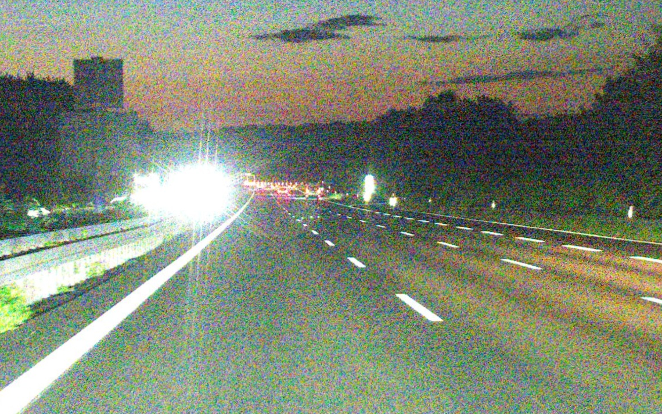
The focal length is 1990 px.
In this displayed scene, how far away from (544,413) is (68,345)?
6.73 m

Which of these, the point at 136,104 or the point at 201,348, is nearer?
the point at 201,348

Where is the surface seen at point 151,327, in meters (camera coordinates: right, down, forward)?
(-2.04, 1.36, 22.56)

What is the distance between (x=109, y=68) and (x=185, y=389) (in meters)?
42.2

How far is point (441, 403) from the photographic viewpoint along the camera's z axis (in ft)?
47.7

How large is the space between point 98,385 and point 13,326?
5.30 m

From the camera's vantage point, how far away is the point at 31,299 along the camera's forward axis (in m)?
24.1

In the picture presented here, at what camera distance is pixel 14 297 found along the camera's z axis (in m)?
23.8

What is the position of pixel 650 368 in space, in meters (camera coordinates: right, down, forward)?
(2.85, 1.43, 17.86)

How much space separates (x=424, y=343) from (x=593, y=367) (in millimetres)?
3057

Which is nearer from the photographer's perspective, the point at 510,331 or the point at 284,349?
the point at 284,349

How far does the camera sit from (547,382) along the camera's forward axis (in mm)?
16417

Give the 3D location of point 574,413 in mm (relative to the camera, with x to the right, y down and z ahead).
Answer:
(1731, 1457, 14201)

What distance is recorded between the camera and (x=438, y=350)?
19.5 meters

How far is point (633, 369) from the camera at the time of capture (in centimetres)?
1782

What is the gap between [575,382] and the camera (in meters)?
16.2

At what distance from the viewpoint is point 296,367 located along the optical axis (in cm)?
1746

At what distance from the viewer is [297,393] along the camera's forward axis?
15197 millimetres

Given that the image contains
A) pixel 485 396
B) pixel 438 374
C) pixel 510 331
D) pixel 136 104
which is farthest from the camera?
pixel 136 104

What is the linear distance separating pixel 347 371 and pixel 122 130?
40.3 meters

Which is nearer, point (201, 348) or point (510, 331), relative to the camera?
point (201, 348)

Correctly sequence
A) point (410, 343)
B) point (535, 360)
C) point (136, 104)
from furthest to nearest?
1. point (136, 104)
2. point (410, 343)
3. point (535, 360)

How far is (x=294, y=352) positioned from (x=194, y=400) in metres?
4.58
